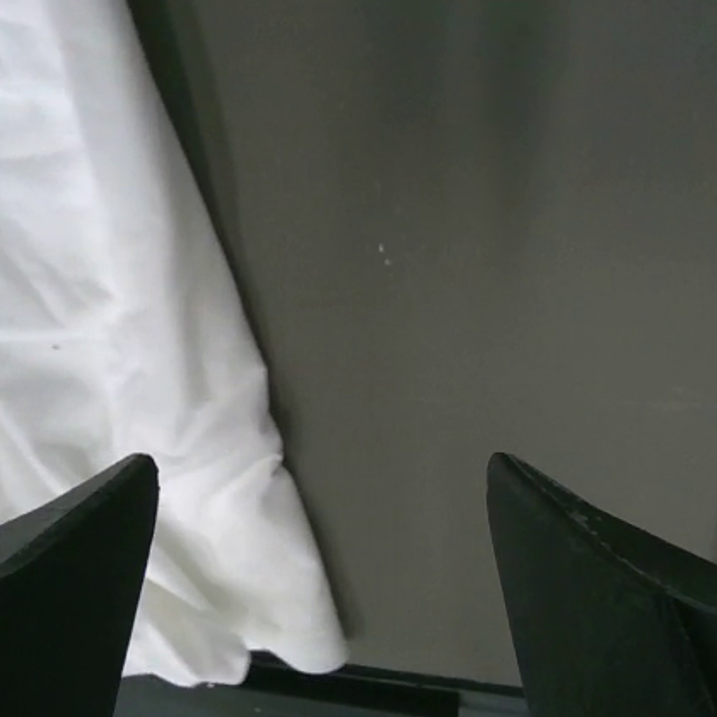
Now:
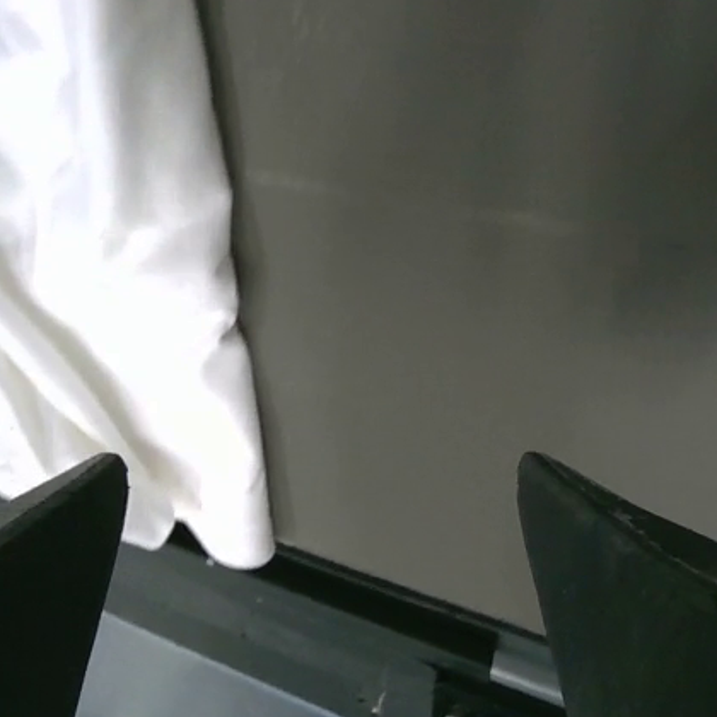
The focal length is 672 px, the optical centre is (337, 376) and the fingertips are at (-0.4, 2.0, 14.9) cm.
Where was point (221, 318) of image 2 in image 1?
[270, 459]
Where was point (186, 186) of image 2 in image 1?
[233, 368]
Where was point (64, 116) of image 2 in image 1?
[134, 340]
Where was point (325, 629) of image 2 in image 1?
out of view
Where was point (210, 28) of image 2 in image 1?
[236, 264]
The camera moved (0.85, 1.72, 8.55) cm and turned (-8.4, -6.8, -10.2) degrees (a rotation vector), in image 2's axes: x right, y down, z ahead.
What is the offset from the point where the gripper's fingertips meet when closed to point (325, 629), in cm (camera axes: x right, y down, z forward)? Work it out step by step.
Same point in image 1: out of view, so can't triangulate
Depth ≈ 34.3 cm
Right of the camera = (x − centre x) × depth / focal length = (325 − 337) × 34.3 / 672 = -0.6 cm
Down from the camera = (y − centre y) × depth / focal length = (629 − 376) × 34.3 / 672 = 12.9 cm
Offset = (right, down, depth) − fingertips = (-0.6, 12.9, 34.3) − (-0.4, 2.0, 14.9) = (-0.2, 10.9, 19.4) cm
Would closing now pinch that exact spot? no
